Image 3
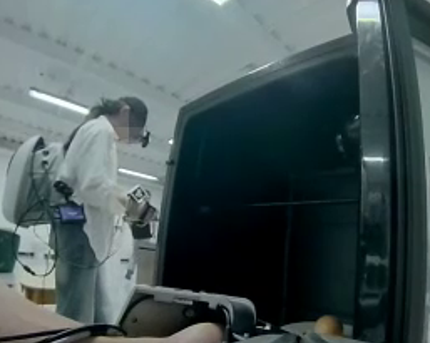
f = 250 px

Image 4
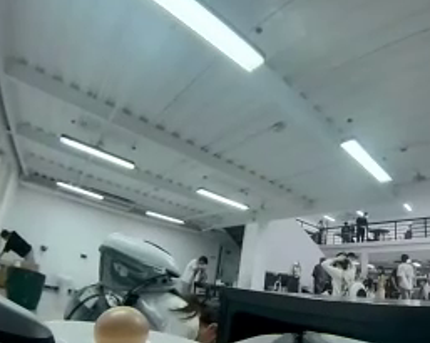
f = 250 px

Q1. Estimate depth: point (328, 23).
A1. approximately 1.74 meters

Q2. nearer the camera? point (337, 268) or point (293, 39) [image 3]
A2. point (337, 268)

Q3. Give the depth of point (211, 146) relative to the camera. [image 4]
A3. approximately 4.05 meters

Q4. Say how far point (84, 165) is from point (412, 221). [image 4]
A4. approximately 6.74 meters

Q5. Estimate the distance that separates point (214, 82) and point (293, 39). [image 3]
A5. approximately 1.39 meters

